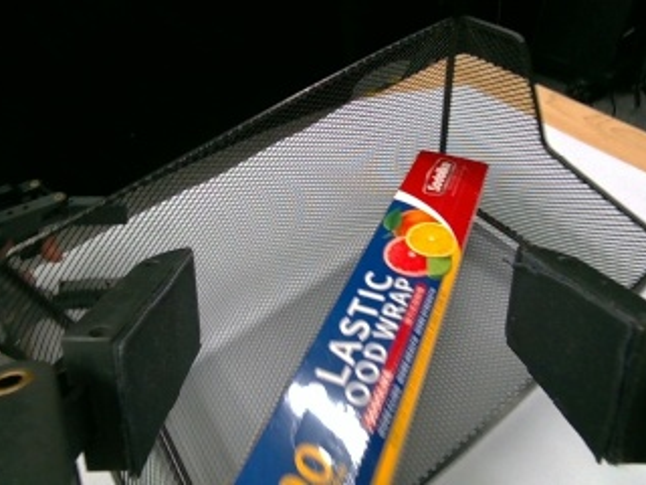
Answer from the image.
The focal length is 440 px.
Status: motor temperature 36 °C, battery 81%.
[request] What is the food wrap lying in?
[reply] It is lying in a dark wire mesh basket.
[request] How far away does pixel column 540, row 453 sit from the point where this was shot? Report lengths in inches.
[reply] Roughly 10.2 inches.
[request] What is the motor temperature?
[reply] The motor temperature is 36 °C.
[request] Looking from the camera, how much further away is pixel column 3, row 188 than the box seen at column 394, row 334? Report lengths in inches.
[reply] Roughly 3.9 inches.
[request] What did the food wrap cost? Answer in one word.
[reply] Unknown.
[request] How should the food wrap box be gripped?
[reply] Gently across its narrow sides, without crushing it.
